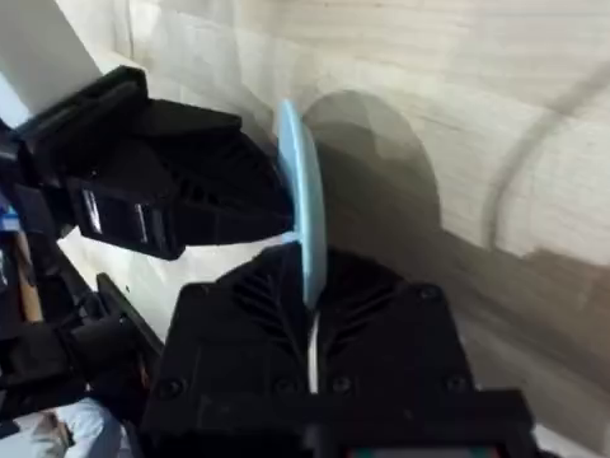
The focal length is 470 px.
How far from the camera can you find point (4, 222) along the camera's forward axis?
1.449 meters

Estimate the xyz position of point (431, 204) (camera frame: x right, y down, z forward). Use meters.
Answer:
(0.053, -0.010, 0.194)

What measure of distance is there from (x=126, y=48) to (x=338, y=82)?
0.245m

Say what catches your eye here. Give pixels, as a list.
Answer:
- plate (301, 191)

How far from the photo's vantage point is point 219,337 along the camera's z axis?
127mm

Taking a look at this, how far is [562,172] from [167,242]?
0.537ft

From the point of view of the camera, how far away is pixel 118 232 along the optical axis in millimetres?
221

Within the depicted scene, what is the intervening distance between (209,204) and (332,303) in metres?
0.096

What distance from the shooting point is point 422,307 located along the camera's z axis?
13.8cm

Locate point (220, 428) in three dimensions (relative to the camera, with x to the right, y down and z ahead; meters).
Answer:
(-0.018, 0.042, 0.098)

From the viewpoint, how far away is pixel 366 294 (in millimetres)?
147

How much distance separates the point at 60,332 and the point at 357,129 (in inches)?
16.68

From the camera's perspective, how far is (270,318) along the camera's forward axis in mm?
140

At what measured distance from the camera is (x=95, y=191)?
20.8 cm

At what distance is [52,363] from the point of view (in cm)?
45.9

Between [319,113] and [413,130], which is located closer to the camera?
[413,130]

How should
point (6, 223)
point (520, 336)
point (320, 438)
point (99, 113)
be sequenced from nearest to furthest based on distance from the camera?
point (320, 438) < point (520, 336) < point (99, 113) < point (6, 223)

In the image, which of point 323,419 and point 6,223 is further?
point 6,223
